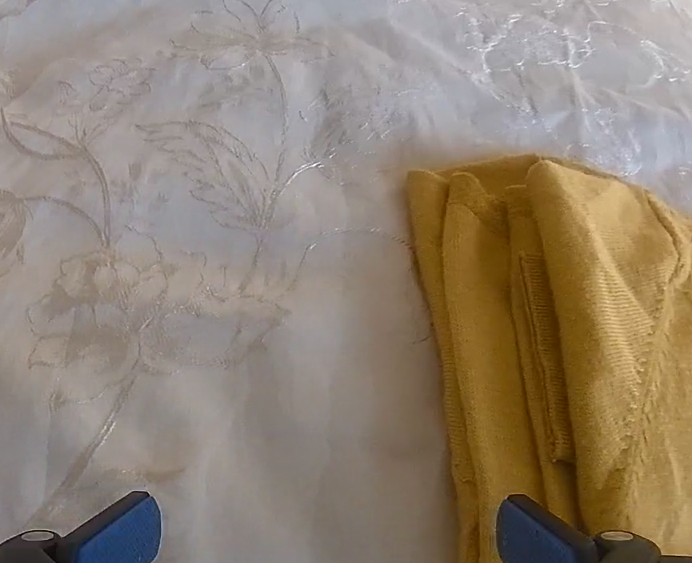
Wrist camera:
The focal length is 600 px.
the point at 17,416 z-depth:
17.3 centimeters
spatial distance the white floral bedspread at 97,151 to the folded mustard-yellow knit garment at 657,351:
24.0 centimeters
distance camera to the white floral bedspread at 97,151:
22.7 centimeters
